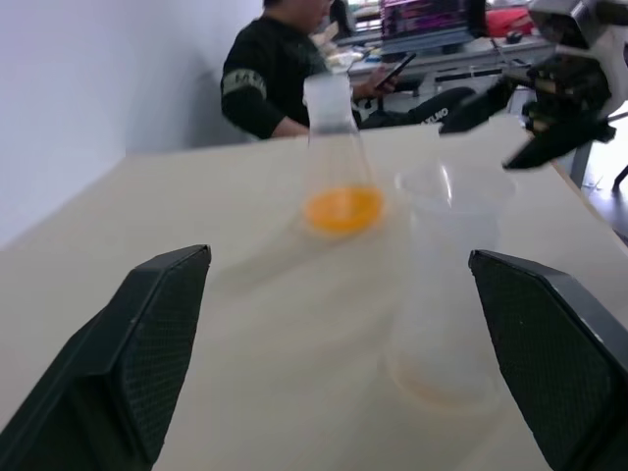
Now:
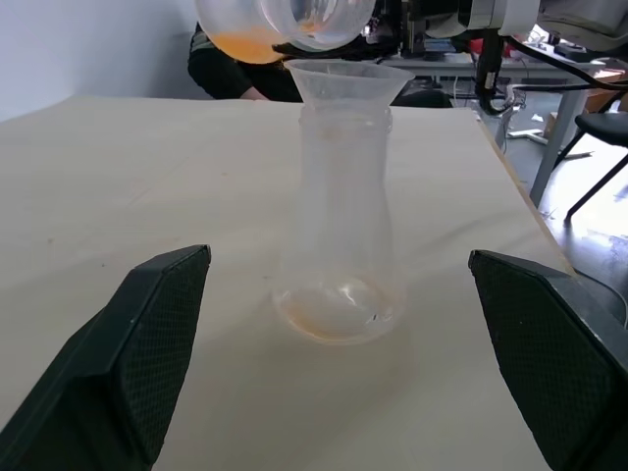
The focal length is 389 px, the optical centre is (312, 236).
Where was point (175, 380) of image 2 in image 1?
on the gripper
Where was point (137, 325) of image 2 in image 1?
on the gripper
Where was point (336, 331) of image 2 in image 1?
[450, 395]
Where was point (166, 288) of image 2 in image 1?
on the gripper
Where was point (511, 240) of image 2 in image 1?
[593, 265]
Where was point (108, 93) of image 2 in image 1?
[151, 148]
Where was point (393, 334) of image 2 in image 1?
[506, 392]
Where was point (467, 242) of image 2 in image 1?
hidden
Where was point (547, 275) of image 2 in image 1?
on the gripper
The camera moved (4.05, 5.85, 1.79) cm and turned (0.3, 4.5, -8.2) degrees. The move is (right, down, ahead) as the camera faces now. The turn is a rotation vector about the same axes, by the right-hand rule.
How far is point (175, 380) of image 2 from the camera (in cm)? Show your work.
Match in image 1: it moves with the camera, so can't triangulate
Depth ≈ 7.6 cm
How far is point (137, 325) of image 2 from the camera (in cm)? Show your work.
Match in image 1: it moves with the camera, so can't triangulate
Depth ≈ 6.2 cm
